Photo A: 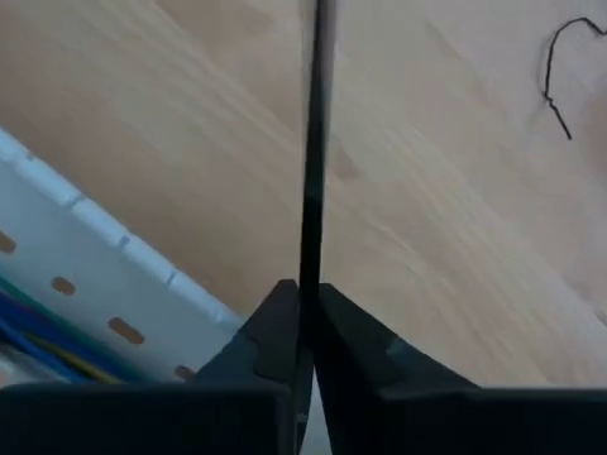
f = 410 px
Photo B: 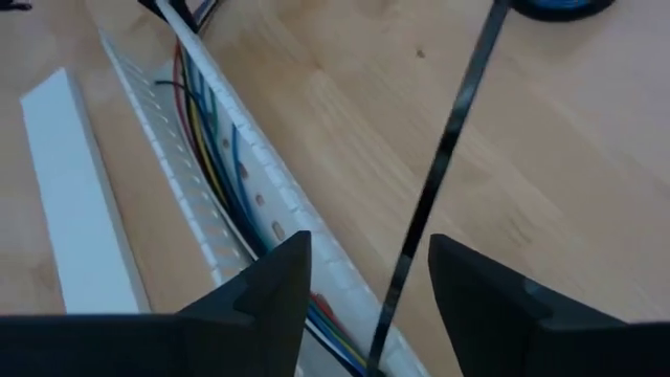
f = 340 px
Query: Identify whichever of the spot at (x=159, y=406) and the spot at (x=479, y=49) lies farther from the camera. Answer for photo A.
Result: the spot at (x=479, y=49)
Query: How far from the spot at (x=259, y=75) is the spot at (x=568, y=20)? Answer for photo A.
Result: ~17.2 cm
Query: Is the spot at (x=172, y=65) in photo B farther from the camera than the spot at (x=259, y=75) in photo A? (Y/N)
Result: Y
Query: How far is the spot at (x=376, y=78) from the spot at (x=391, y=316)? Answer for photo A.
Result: ~10.7 cm
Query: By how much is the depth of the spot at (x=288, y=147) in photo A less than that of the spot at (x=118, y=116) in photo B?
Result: 9.6 cm
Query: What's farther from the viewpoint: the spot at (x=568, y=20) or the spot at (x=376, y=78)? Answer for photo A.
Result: the spot at (x=568, y=20)
